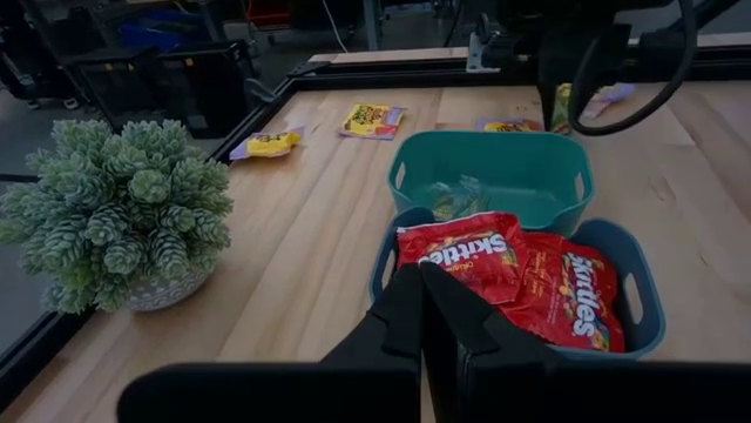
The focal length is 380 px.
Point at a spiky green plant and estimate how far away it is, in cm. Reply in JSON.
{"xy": [113, 225], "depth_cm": 22.4}
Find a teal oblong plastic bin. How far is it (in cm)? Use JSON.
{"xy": [528, 165], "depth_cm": 34.8}
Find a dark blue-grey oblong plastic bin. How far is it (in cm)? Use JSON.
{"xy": [599, 234], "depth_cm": 24.8}
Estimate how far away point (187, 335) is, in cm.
28.7
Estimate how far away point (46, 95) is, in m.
3.295
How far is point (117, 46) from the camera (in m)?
2.782
